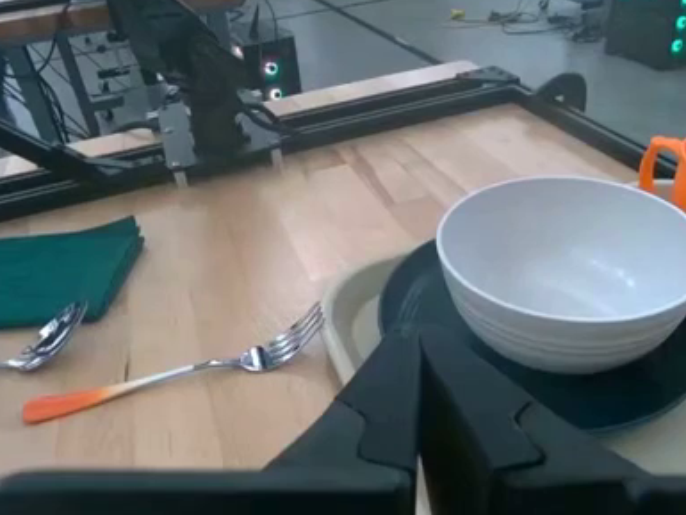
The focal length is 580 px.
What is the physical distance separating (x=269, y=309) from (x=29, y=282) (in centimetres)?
21.8

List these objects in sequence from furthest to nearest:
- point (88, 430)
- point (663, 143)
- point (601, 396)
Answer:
point (663, 143)
point (88, 430)
point (601, 396)

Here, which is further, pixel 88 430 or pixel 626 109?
pixel 626 109

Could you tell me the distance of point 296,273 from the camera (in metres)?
0.475

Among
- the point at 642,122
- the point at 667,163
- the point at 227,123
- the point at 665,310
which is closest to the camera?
the point at 665,310

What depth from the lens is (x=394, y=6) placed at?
452.5 cm

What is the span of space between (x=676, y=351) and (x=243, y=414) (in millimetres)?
258

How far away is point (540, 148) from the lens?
0.613 m

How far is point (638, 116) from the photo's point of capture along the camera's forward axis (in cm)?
266.3

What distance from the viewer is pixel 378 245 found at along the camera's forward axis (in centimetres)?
49.6

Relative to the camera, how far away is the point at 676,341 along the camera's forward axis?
0.324 meters

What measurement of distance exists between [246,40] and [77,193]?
2.154 metres

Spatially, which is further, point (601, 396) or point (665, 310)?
point (601, 396)

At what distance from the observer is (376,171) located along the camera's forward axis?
1.992 ft

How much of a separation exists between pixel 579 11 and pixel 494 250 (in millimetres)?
4220

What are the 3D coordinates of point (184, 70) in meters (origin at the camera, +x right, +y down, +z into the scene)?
(-0.158, -0.187, 0.581)

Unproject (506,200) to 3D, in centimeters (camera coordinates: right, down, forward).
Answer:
(11.1, -3.9, 38.5)

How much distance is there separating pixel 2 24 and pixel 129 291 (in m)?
1.575

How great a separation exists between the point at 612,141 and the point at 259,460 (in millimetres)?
474

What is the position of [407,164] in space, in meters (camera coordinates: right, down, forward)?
(0.069, -0.099, 0.615)

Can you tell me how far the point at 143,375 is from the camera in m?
0.397

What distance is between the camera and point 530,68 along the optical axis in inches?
129.40

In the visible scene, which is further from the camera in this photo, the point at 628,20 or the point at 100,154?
the point at 628,20
